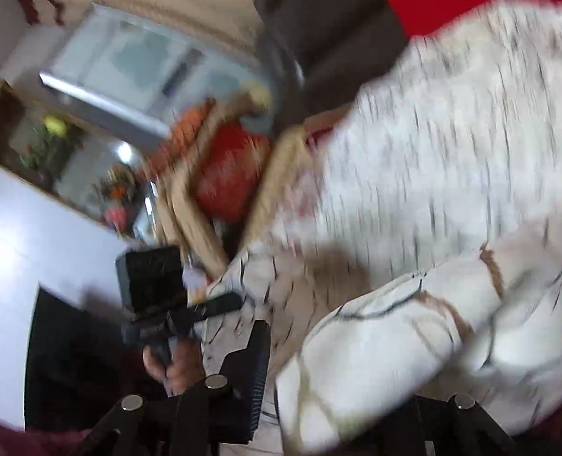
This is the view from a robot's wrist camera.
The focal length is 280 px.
Give a pixel on a red cushion, and its distance along the optical axis in meters. Don't guess: give 'skip' if it isn't shown.
Answer:
(229, 173), 0.8 m
